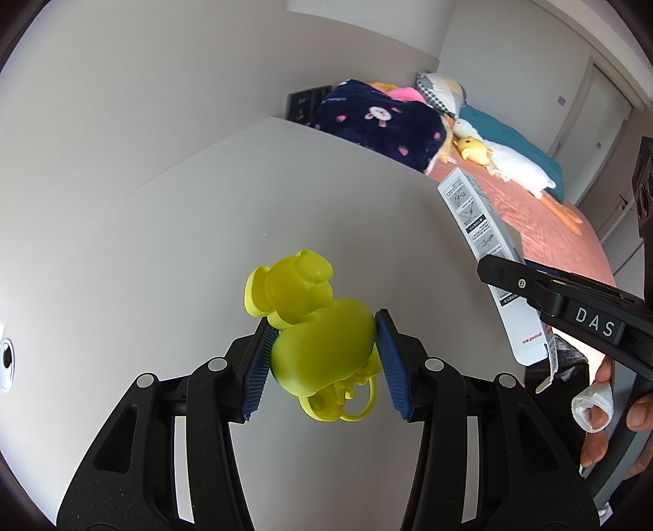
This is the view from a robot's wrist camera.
- Calculate the distance from the point at <412, 271> to the white tabletop seen at <203, 228>. Use m. Digits only.
= 0.209
- Camera-to-point at <365, 444> range, in m? Digits only.
= 0.136
- What's the range from the camera to the white tabletop seen at <203, 228>, in m? Digits only.
= 0.225
